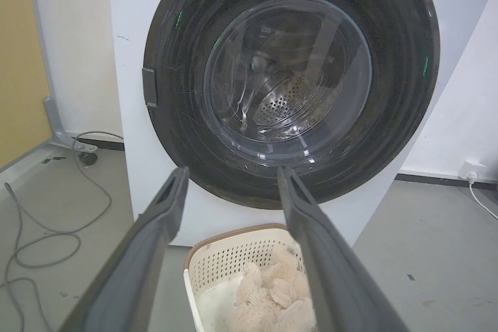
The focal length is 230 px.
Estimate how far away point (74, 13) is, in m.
0.795
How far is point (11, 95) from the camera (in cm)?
73.6
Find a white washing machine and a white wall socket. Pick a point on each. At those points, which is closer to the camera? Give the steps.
White washing machine: at (269, 83), depth ≈ 45.3 cm
White wall socket: at (471, 166), depth ≈ 110.6 cm
Compare the depths: 45.3 < 110.6
Closer: white washing machine
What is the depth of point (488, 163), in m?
1.127
